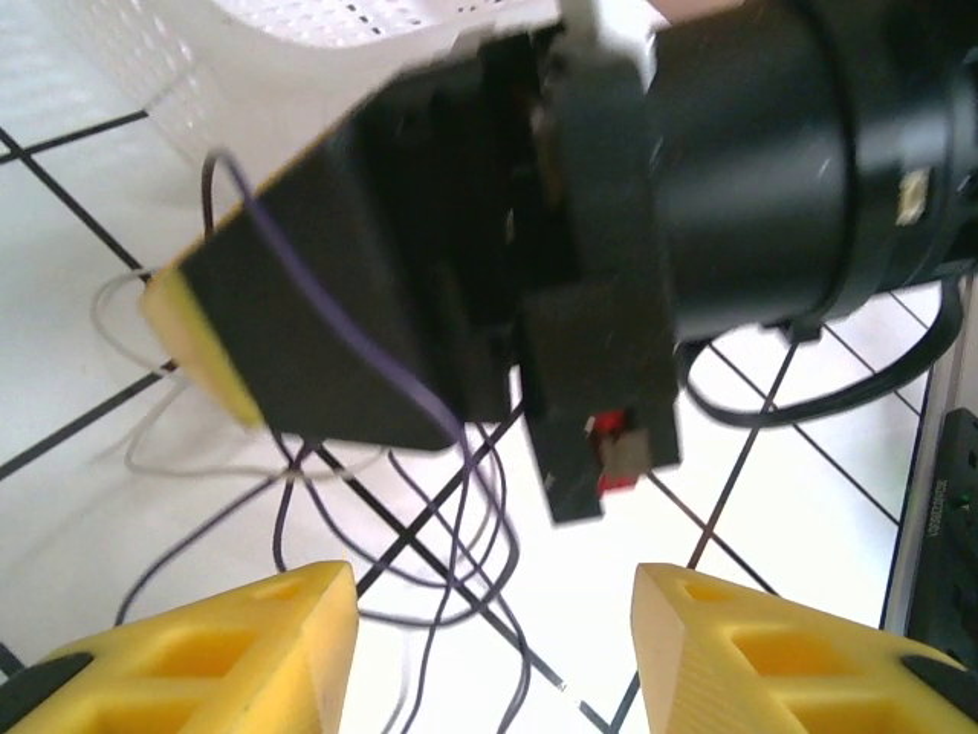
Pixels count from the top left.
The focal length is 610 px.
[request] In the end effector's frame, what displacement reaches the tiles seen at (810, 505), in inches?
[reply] 6.5 in right, 5.0 in down and 7.0 in forward
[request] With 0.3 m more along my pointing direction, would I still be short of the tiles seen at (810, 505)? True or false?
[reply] false
